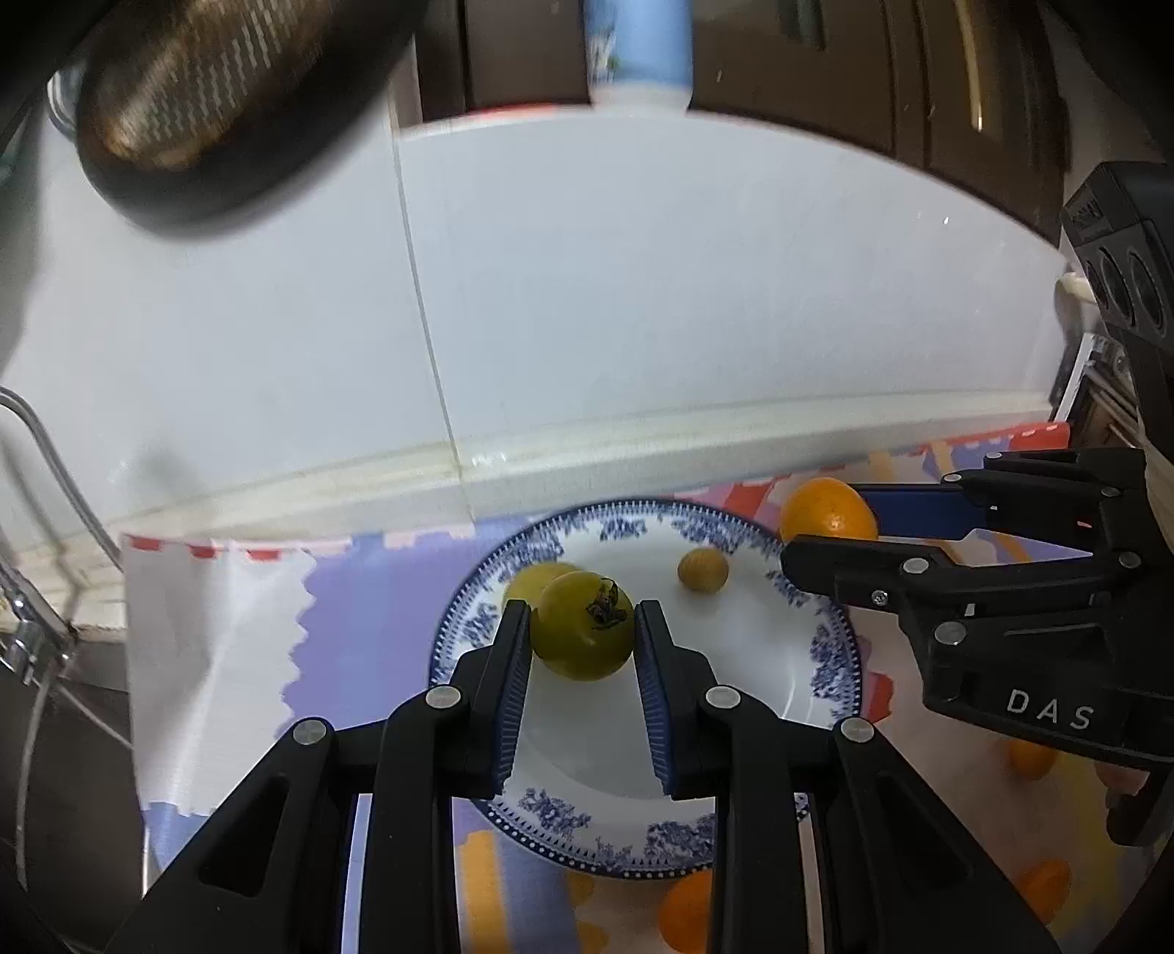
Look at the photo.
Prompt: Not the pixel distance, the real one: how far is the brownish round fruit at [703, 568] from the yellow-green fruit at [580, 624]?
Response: approx. 15.0 centimetres

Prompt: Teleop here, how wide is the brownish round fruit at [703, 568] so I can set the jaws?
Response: approx. 2.8 centimetres

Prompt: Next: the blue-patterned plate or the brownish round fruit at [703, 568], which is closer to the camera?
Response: the blue-patterned plate

